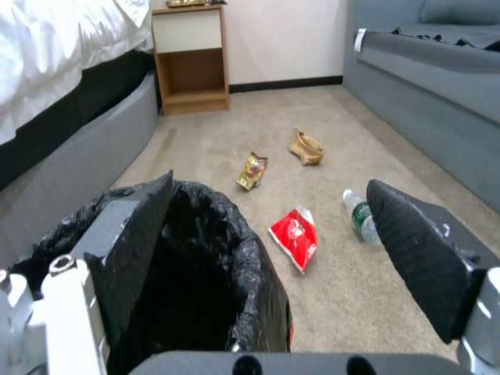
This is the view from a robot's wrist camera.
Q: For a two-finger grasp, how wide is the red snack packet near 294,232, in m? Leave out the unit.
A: 0.093
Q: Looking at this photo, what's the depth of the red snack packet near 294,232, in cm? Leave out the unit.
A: 65.0
